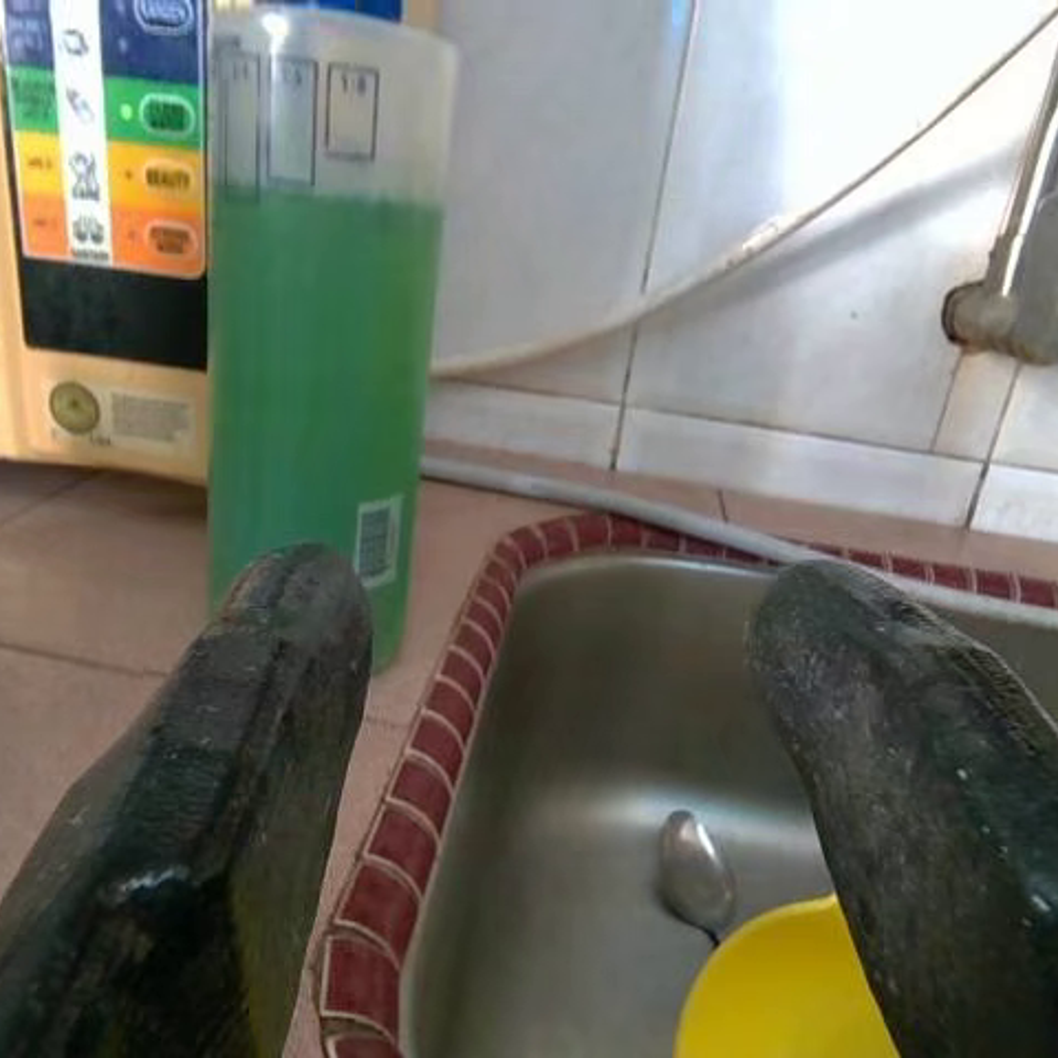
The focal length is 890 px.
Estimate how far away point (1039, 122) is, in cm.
38.1
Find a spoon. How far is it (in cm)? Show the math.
Position in the image: (695, 867)
Edge pixels: (697, 818), (697, 929)
Span in pixels = 929 - 818 = 111 px
Real span: about 4.8 cm
Depth = focal length * real span / span in pixels = 890 * 4.8 / 111 = 38.5 cm
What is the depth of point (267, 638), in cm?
7.6
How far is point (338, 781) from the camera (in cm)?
9.0
